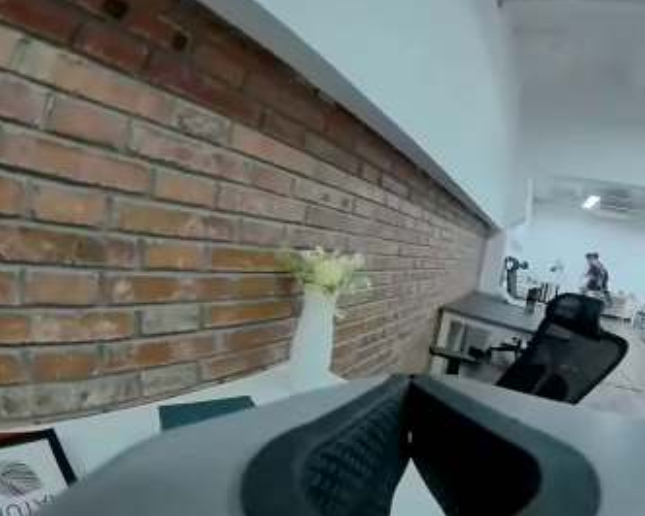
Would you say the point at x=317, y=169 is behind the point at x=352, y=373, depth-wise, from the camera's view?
No.
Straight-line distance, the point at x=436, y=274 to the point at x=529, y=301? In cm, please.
97.2
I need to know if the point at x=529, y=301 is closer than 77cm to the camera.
No.
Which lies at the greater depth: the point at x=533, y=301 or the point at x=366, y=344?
point at x=533, y=301
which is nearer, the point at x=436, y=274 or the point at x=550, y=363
point at x=550, y=363
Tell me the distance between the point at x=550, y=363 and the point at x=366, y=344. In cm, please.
82.8
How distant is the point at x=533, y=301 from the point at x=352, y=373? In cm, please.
166.8
